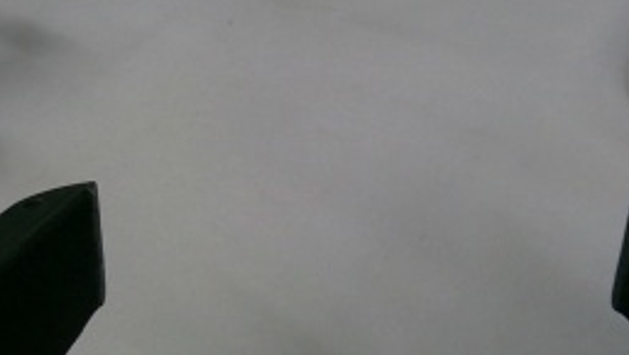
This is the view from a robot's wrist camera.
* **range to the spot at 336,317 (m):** 0.174
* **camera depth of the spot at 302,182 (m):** 0.215
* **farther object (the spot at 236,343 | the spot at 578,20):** spot at 578,20
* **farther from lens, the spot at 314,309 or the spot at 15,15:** spot at 15,15
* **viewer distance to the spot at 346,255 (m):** 0.188
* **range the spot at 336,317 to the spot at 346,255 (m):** 0.023
